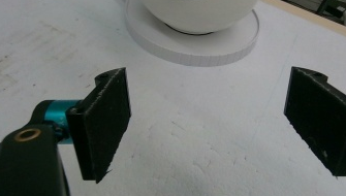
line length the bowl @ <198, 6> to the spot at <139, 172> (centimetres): 14.2
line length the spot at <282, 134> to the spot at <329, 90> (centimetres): 12.1
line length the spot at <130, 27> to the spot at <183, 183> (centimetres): 17.4
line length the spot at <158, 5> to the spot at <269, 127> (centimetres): 15.0
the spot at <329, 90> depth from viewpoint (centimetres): 8.1
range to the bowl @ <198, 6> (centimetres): 18.9
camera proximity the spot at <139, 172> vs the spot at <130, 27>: spot at <139, 172>
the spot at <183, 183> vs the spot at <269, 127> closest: spot at <183, 183>
